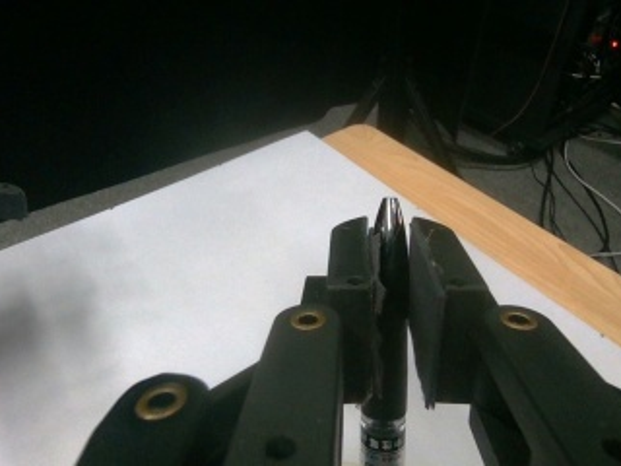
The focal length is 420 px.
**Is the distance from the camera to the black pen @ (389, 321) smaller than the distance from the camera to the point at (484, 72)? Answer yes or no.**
Yes.

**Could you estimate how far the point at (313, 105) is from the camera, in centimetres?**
It's about 131.5 centimetres away.

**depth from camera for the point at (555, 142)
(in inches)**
It's roughly 59.6 inches from the lens.

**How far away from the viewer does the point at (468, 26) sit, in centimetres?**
I'd say 127.1 centimetres.

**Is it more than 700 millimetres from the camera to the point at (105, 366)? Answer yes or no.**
No.

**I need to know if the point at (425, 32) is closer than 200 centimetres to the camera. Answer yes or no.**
Yes.

